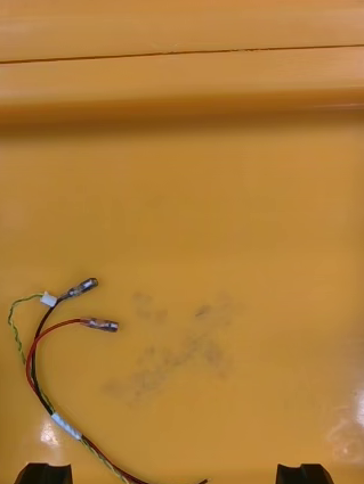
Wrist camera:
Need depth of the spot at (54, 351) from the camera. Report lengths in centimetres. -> It's roughly 26.6 cm from the lens.
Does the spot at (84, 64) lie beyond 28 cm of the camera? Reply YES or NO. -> NO
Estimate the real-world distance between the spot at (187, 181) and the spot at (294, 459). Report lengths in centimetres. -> Approximately 19.4 cm.
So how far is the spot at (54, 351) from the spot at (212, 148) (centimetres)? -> Looks like 15.0 cm.
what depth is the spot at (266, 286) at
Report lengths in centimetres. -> That's 26.0 cm.
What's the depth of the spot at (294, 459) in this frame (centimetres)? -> 28.9 cm, roughly.
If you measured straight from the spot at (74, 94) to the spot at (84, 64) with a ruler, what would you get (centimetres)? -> It's about 1.1 cm.
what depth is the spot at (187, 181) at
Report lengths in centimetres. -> 24.5 cm, roughly.
